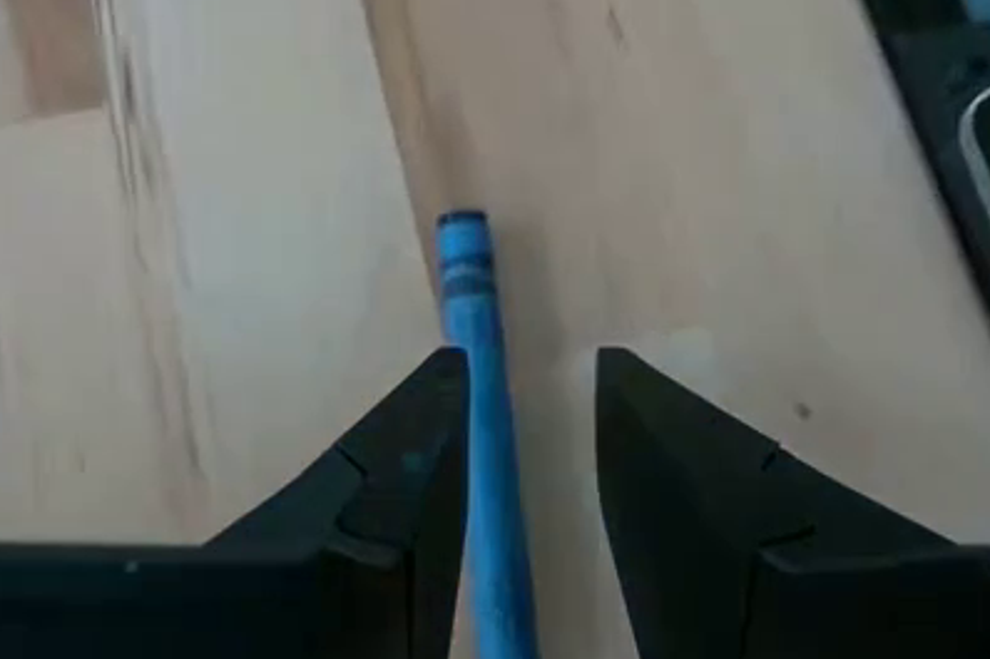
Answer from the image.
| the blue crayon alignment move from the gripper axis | Left by 0.9 cm, then up by 0.2 cm. |
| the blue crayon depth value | 12.2 cm. |
